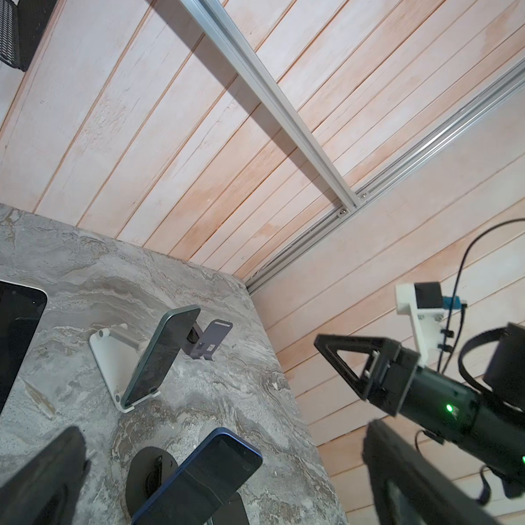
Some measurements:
If a spotlight crossed the photo starting at the right edge, would it light the white stand located at (117, 348) before or after lighting the centre?
after

With pixel columns counted from the left edge, is the centre column minus the white stand located at (117, 348)'s column negative or positive?
positive

